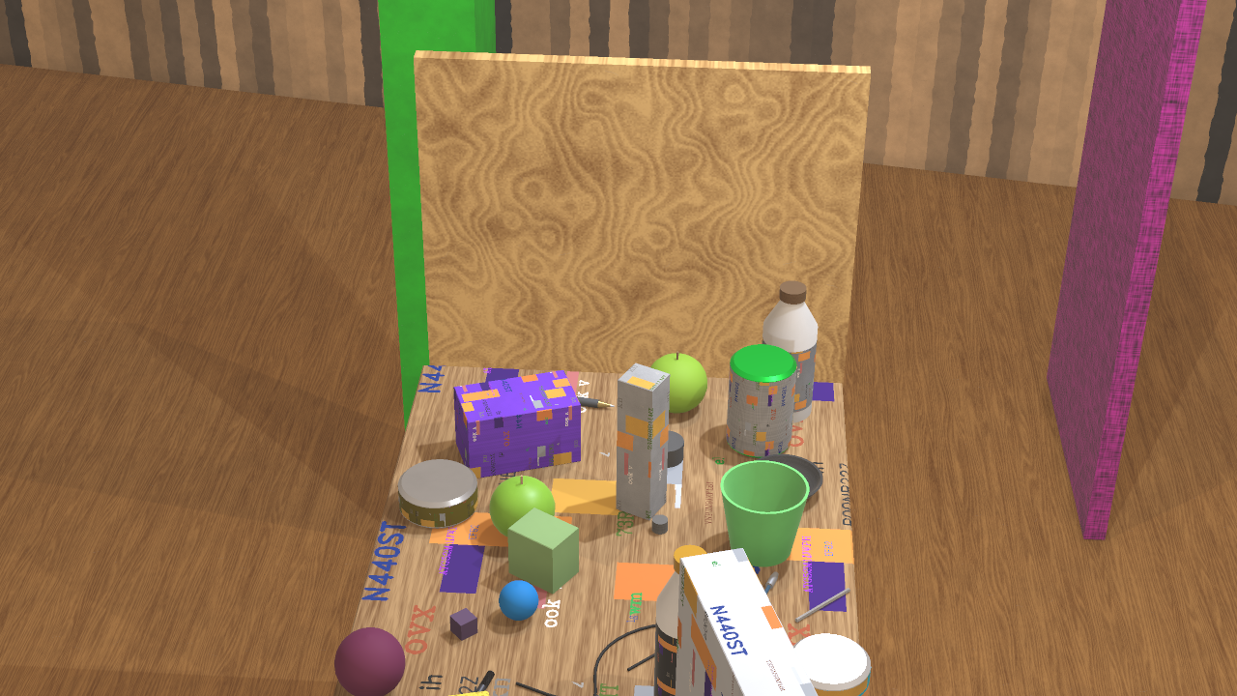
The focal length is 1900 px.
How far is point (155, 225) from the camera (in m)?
4.409
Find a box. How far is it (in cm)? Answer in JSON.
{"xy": [642, 441], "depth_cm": 198.5}
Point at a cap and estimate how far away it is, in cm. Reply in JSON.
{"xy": [659, 524], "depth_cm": 200.9}
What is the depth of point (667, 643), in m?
1.723
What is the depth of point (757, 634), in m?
1.567
